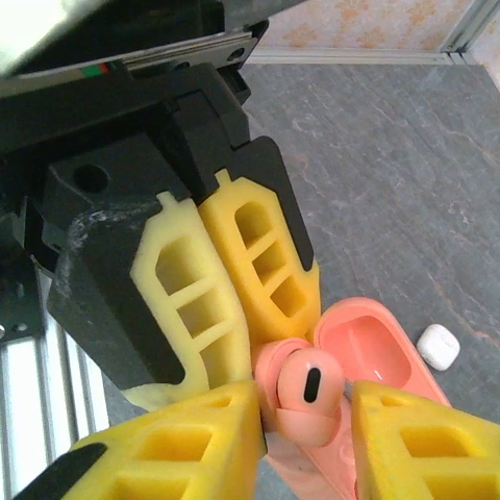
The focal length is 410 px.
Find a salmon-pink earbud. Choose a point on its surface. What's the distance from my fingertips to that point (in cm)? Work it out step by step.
Where the fingertips would meet: pixel (305, 399), depth ≈ 9.3 cm
Salmon-pink earbud: pixel (310, 382), depth ≈ 9.0 cm
Forward = object depth − fingertip depth = 9.0 − 9.3 = -0.3 cm
Right of the fingertips ≈ 0.1 cm
Down from the fingertips ≈ -0.5 cm
Distance = √(forward² + right² + down²) = √((-0.3)² + 0.1² + (-0.5)²) = 0.6 cm
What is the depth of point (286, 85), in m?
0.58
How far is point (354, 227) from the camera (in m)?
0.52
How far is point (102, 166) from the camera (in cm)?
8.3
